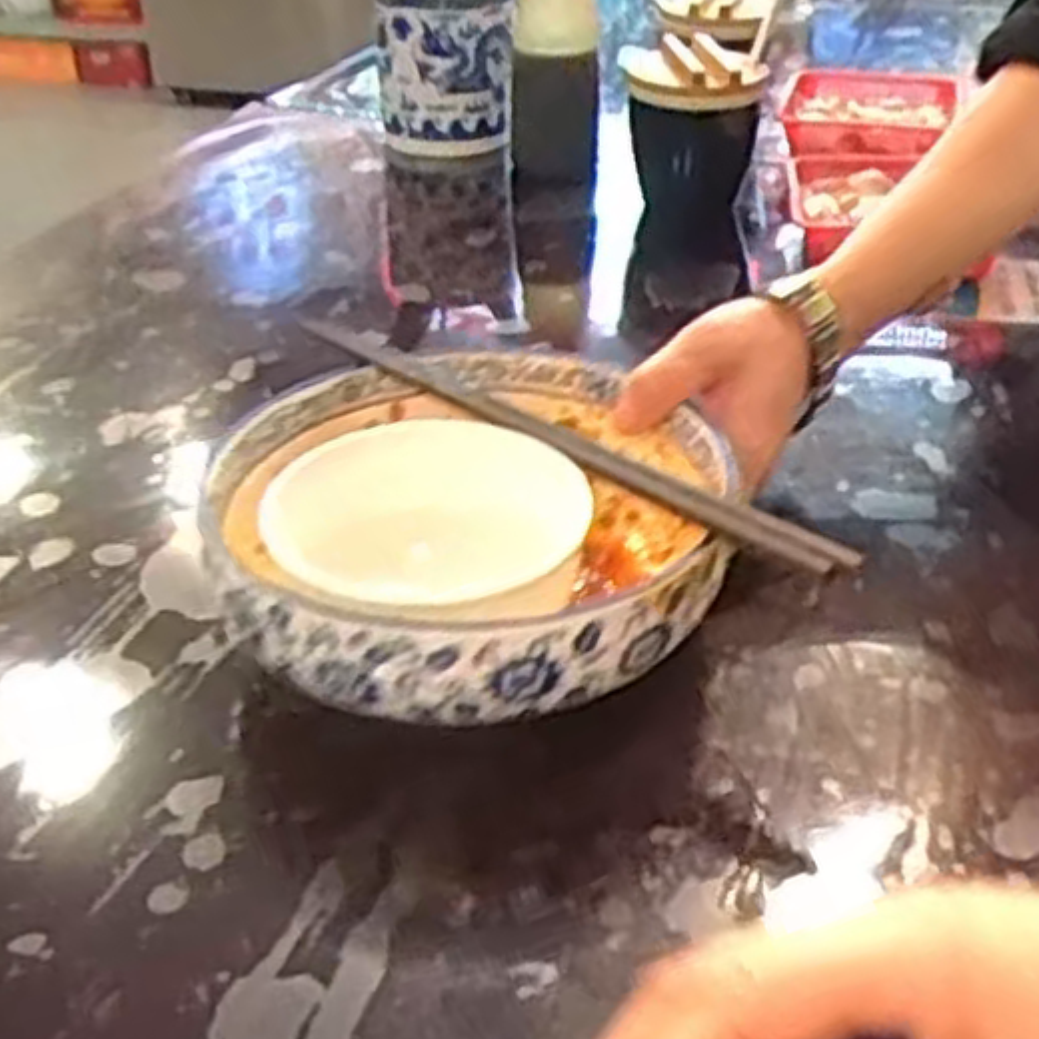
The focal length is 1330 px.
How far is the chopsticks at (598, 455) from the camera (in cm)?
48.6
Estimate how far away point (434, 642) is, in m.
0.465
